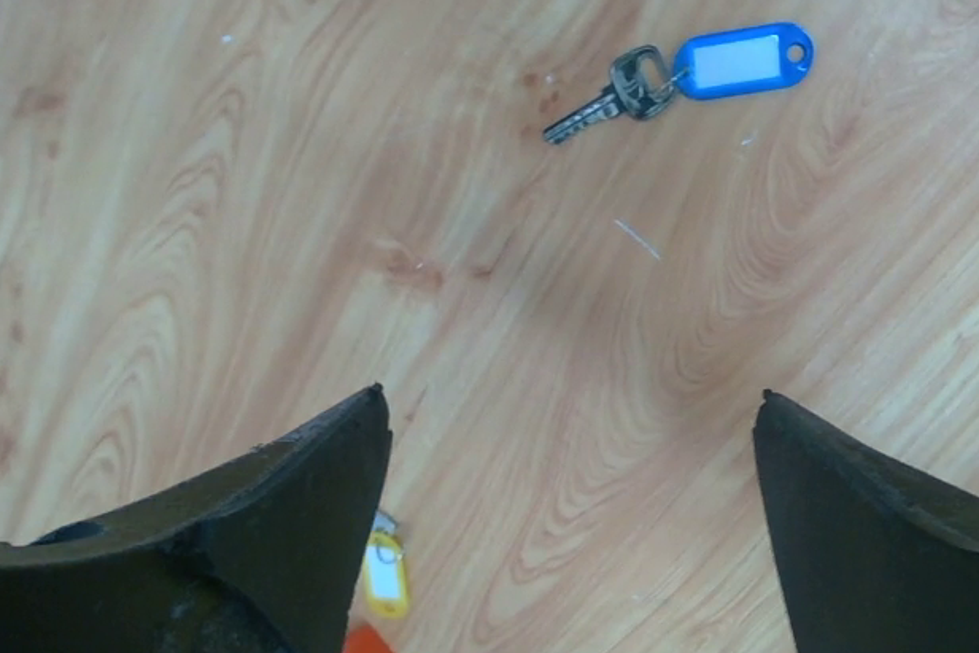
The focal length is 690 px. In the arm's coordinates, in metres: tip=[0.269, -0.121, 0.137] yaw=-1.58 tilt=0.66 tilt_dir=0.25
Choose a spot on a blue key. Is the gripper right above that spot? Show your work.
Blue key: at (755, 59)
Where the gripper would land: (638, 285)
Offset right in the image: about 0.038 m
Offset up in the image: about 0.084 m
Image right, in the arm's axes = (cos(yaw), sin(yaw)) = (cos(-1.58), sin(-1.58)) = (-0.009, -1.000)
Image up, in the arm's axes = (-sin(yaw), cos(yaw)) = (1.000, -0.009)
Move = offset right * image right + offset up * image up = 0.038 * (-0.009, -1.000) + 0.084 * (1.000, -0.009) = (0.084, -0.039) m
Target = tip + move = (0.269, -0.121) + (0.084, -0.039) = (0.353, -0.160) m
Length of the move = sqrt(0.084^2 + (-0.039)^2) = 0.093 m
Lined up (within 0.02 m)? 0.093 >= 0.02, so no
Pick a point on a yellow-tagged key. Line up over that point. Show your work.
Yellow-tagged key: at (385, 569)
Where the gripper would land: (638, 285)
Offset right in the image: about -0.116 m
Offset up in the image: about -0.145 m
Image right, in the arm's axes = (cos(yaw), sin(yaw)) = (cos(-1.58), sin(-1.58)) = (-0.009, -1.000)
Image up, in the arm's axes = (-sin(yaw), cos(yaw)) = (1.000, -0.009)
Move = offset right * image right + offset up * image up = -0.116 * (-0.009, -1.000) + (-0.145) * (1.000, -0.009) = (-0.144, 0.117) m
Target = tip + move = (0.269, -0.121) + (-0.144, 0.117) = (0.125, -0.004) m
Length of the move = sqrt((-0.144)^2 + 0.117^2) = 0.186 m
Lined up before moving (within 0.02 m)? 0.186 >= 0.02, so no
